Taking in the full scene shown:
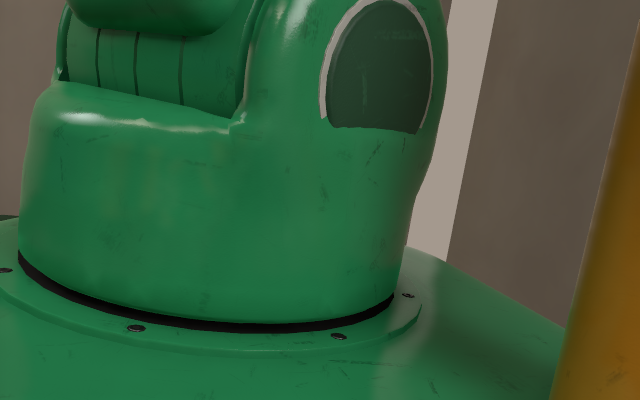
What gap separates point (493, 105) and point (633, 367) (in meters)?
1.985

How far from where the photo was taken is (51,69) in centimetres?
149.7

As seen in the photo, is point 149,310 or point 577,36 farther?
point 577,36

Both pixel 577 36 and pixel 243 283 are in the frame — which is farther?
pixel 577 36

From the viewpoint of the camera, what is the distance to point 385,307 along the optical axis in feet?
0.842

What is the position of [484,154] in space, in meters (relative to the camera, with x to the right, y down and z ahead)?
(0.565, -0.156, 2.067)

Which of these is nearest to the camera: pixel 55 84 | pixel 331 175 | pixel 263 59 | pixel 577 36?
pixel 263 59

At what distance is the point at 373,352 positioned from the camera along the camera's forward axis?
0.213 metres

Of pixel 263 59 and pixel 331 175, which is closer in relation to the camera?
pixel 263 59

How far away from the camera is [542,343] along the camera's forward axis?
253mm

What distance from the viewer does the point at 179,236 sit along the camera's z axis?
0.636ft

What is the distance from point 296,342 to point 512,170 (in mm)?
1839

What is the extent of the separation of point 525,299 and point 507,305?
64.18 inches

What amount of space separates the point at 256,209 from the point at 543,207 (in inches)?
68.20

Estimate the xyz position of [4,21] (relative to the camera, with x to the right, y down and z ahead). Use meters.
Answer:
(-0.754, -0.427, 1.440)

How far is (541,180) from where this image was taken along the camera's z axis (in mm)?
1803

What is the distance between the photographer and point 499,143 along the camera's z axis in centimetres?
199.8

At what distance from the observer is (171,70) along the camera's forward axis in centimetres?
21.3

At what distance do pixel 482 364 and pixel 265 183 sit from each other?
0.105 meters

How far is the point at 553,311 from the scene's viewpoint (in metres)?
1.715

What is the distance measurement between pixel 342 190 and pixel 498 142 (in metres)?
1.898

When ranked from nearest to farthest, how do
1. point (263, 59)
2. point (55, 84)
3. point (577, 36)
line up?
point (263, 59), point (55, 84), point (577, 36)

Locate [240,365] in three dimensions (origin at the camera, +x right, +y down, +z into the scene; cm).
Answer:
(-2.5, 5.1, 18.7)
